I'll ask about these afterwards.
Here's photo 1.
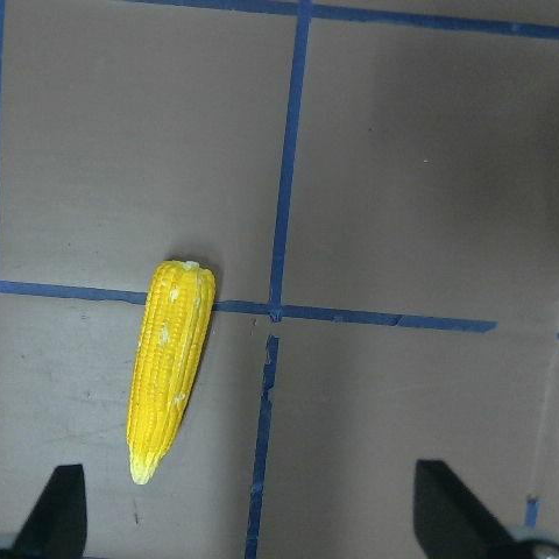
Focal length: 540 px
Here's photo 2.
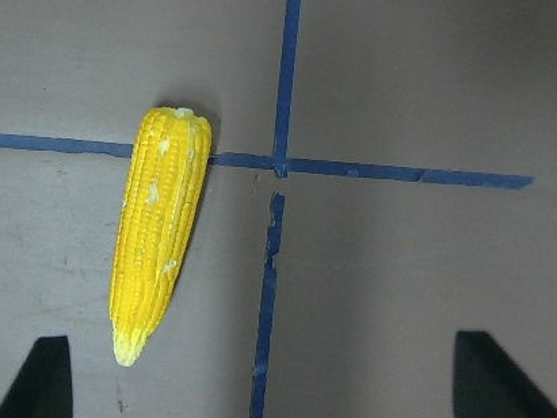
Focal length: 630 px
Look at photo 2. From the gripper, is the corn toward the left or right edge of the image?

left

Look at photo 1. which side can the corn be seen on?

left

